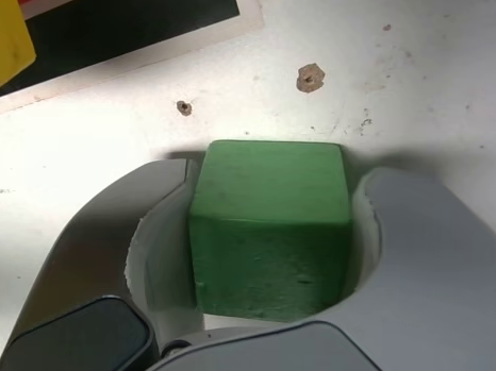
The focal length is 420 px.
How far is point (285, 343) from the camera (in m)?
0.06
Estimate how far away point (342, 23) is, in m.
0.11
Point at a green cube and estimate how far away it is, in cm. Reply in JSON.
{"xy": [271, 206], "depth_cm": 10.6}
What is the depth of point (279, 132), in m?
0.13
